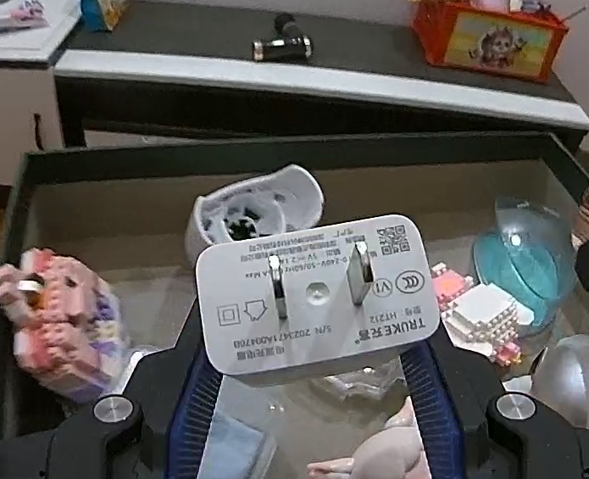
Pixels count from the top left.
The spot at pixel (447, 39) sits 105.0 cm from the camera.
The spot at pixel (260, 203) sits 21.7 cm from the camera.
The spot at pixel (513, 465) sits 7.1 cm from the camera.
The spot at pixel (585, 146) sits 153.6 cm from the camera.
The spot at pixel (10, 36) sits 90.6 cm from the camera.
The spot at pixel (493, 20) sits 101.1 cm from the camera.
